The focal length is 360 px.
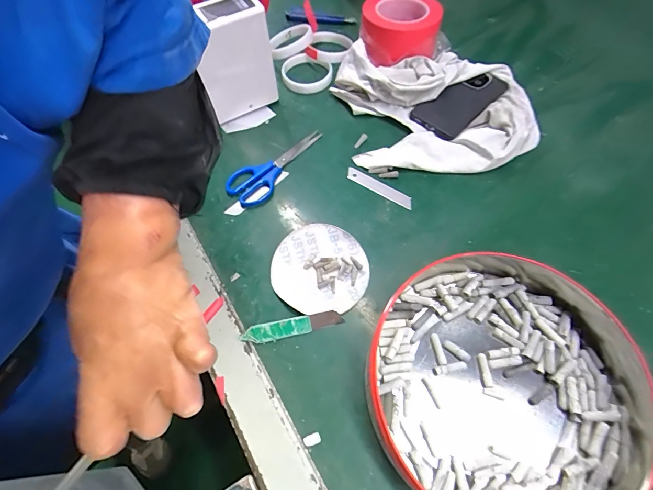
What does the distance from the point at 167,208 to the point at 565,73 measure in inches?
26.65

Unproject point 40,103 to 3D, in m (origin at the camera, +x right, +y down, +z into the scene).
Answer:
(-0.160, -0.079, 0.202)

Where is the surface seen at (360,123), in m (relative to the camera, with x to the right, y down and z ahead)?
(0.053, -0.188, 0.560)

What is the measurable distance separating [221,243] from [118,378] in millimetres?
282

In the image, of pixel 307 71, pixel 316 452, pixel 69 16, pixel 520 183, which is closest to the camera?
pixel 69 16

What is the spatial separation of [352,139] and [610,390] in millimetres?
432

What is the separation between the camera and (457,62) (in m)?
0.576

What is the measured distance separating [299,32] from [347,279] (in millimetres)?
476

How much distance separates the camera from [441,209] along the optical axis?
476 millimetres

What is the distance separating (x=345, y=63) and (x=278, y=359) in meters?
0.482

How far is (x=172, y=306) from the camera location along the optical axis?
22.4cm

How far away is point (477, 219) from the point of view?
46.8 centimetres

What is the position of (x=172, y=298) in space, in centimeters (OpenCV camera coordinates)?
(-9.7, 3.4, 22.8)

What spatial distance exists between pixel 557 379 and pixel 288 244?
32.3 cm

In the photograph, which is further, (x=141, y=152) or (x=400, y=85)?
(x=400, y=85)

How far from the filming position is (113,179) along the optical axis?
23.0cm

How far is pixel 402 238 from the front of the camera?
0.463 meters

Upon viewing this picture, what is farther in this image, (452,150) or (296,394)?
(452,150)

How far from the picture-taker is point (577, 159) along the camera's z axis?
20.00 inches

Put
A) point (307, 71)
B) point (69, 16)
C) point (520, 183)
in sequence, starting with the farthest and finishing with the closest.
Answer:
point (307, 71), point (520, 183), point (69, 16)

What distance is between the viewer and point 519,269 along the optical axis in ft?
1.367

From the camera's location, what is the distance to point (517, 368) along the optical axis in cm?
37.5

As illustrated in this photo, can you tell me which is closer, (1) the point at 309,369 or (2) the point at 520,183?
(1) the point at 309,369
